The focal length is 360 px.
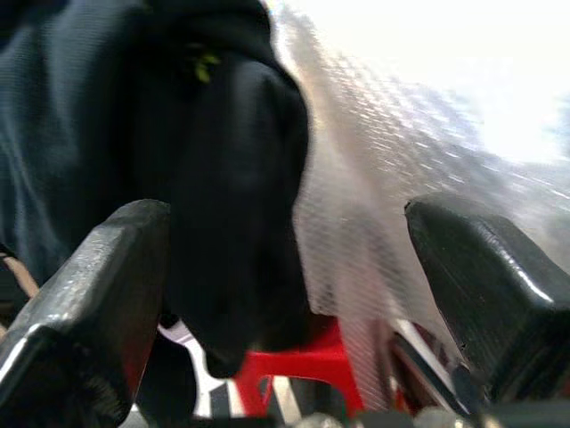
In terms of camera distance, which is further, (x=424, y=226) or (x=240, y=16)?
(x=240, y=16)

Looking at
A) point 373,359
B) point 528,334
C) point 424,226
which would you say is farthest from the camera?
point 373,359

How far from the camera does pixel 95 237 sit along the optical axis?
0.07 m

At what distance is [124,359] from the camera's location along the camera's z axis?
0.216 feet

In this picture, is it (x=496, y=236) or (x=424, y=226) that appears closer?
(x=496, y=236)

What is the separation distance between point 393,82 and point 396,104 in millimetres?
10

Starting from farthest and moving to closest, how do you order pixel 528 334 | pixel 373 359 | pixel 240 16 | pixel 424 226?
pixel 373 359 → pixel 240 16 → pixel 424 226 → pixel 528 334

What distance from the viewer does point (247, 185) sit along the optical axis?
0.14 meters

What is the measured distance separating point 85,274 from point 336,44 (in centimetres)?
18.2

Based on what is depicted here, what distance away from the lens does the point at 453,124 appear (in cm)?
13.9

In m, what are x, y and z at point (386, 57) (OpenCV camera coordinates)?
(0.047, -0.070, 0.165)

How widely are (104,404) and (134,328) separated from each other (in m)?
0.01

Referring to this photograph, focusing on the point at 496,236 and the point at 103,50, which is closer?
the point at 496,236

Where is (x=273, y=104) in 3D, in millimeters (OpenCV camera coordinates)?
(-4, -43, 147)

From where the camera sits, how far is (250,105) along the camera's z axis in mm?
141

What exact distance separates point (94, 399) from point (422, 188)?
148mm

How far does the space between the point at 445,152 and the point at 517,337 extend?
9.8 centimetres

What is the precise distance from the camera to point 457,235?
0.08 metres

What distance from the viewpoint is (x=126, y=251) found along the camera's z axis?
68 millimetres

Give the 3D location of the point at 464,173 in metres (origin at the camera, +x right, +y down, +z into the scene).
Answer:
(0.070, -0.014, 0.138)

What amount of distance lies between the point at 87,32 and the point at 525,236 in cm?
12.8

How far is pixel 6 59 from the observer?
0.387 feet

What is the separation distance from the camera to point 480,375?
0.07 metres
